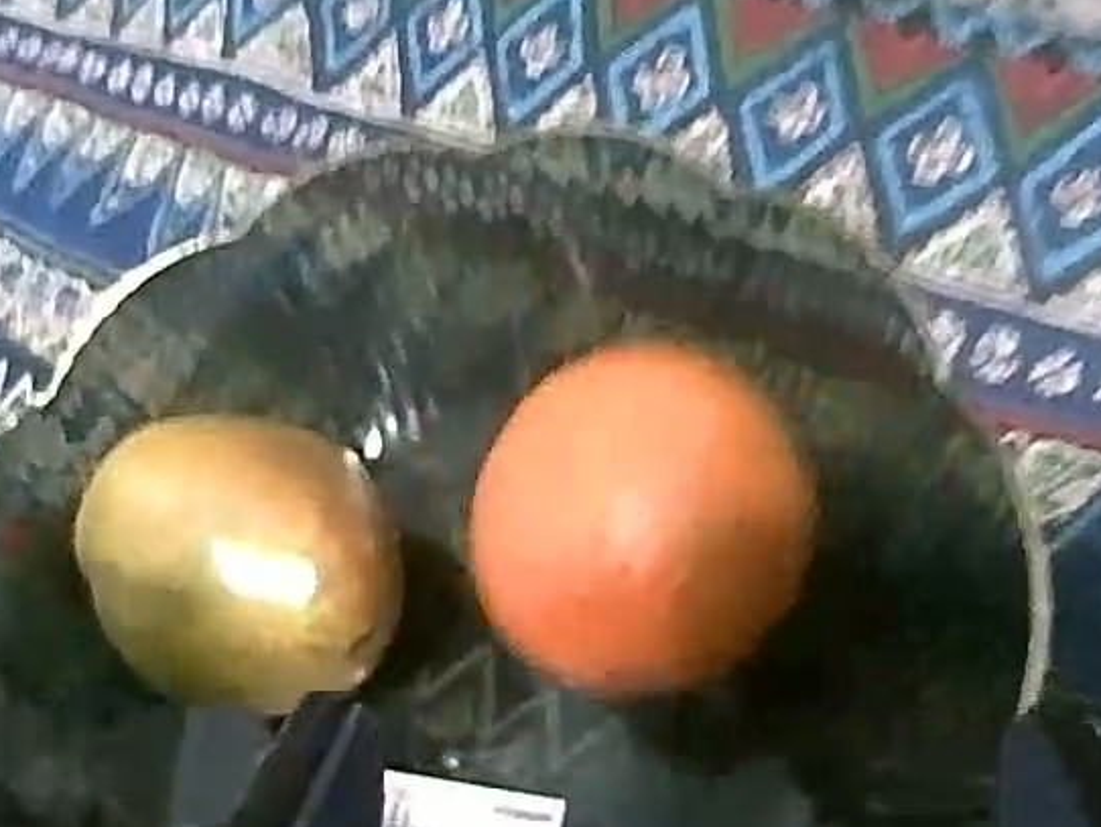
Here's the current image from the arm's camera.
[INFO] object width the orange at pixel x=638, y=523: 2.4 inches
